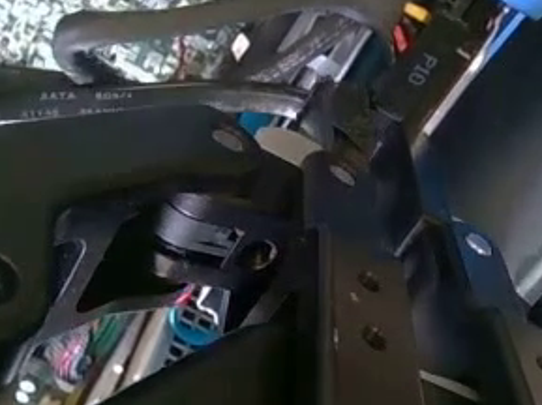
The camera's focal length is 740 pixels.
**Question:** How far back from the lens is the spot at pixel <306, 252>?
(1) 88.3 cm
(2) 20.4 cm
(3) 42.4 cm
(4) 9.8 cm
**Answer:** (4)

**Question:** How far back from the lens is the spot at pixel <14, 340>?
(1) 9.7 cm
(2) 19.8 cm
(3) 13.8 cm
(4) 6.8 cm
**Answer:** (4)

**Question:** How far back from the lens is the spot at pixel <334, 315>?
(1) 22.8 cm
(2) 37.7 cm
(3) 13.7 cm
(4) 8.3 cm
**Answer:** (4)

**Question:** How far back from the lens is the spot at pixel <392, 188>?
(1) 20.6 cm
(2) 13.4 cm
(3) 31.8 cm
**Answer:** (2)

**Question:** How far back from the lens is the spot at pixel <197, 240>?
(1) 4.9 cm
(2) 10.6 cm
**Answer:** (2)

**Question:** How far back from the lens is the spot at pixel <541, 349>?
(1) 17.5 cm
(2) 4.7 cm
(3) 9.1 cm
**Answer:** (3)

